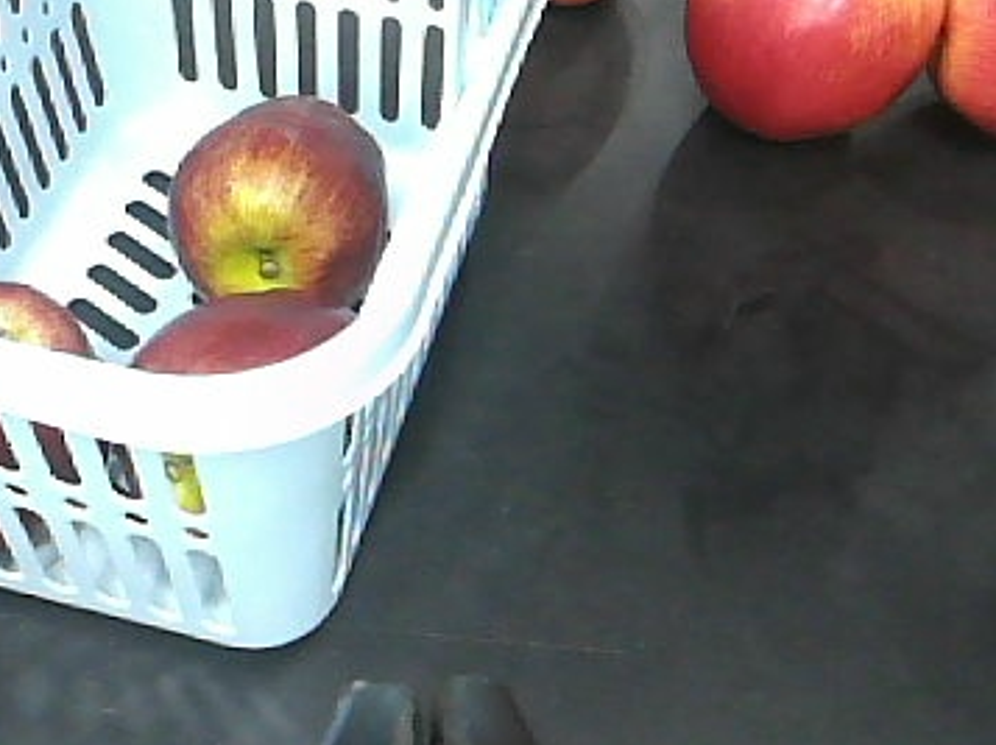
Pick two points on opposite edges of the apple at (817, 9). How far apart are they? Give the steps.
Physical size ≈ 8.6 cm
Opposite edges: (687, 9), (944, 9)
Size in pixels = 944 − 687 = 257 px
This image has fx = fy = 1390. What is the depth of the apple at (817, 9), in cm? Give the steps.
Distance = focal length × physical size / size in pixels = 1390 × 8.6 / 257 = 46.5 cm
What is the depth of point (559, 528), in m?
0.445
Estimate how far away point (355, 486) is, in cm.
37.0
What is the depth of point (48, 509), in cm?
35.1
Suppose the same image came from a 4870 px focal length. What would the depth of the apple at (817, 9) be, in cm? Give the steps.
Distance = focal length × physical size / size in pixels = 4870 × 8.6 / 257 = 163.0 cm
